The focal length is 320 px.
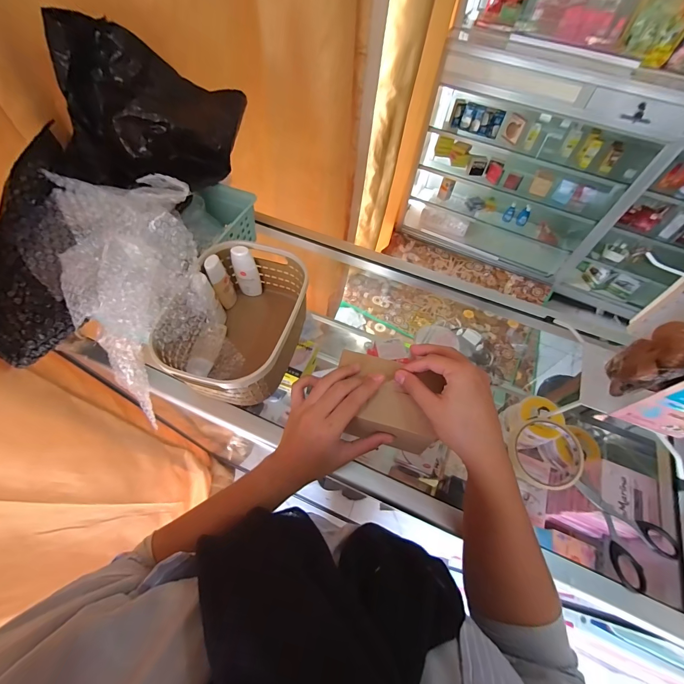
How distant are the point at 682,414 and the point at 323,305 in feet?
3.899

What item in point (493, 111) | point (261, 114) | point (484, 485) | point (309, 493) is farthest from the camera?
point (493, 111)

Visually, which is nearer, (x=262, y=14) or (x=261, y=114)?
(x=262, y=14)

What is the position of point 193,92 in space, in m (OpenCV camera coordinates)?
(-0.231, -0.388, 0.502)

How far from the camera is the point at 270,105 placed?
0.726 meters

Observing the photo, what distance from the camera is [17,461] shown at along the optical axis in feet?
1.524

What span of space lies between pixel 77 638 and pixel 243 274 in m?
0.414

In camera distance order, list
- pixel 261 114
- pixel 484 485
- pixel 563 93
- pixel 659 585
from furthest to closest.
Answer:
pixel 563 93
pixel 261 114
pixel 659 585
pixel 484 485

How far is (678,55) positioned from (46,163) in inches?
77.16

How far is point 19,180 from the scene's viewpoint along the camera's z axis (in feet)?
1.350

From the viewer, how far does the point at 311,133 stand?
0.808m

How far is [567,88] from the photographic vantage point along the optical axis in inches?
49.02

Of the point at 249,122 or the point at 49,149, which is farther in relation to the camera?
the point at 249,122

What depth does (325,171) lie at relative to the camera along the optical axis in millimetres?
905

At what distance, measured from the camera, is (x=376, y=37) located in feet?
2.310

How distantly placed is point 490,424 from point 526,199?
5.687 feet

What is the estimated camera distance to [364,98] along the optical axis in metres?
0.802

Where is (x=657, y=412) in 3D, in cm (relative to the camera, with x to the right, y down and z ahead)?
(33.2, 7.4, 34.1)

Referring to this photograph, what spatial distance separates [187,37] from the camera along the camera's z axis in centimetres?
54.3

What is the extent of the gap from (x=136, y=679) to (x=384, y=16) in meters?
1.017

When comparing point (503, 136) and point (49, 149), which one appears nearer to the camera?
point (49, 149)

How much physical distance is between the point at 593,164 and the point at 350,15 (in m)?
1.300

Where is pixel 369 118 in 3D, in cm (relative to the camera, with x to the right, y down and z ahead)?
(7.1, -58.2, 84.2)
